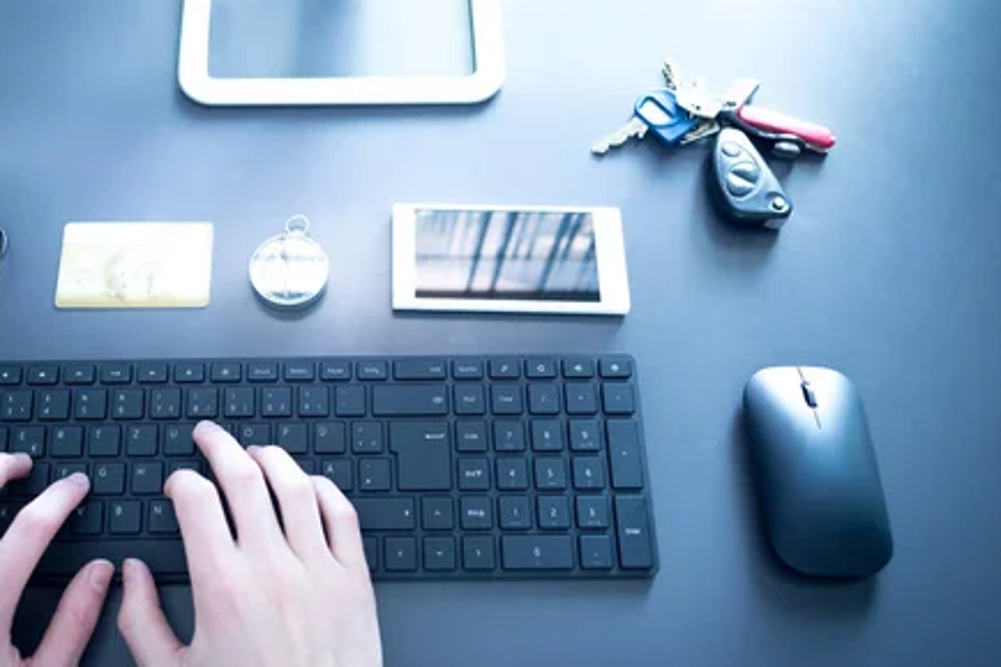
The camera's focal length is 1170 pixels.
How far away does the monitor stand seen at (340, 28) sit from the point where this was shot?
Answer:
That's 72.2 centimetres.
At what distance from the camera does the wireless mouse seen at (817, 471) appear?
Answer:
Estimated at 57.2 centimetres.
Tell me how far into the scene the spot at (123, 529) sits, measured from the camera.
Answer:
Roughly 57.9 centimetres from the viewpoint.
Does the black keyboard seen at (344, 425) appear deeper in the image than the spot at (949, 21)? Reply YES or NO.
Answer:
NO
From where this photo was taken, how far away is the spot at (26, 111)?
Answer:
70.4 centimetres from the camera.
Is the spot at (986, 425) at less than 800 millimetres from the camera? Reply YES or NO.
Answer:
YES
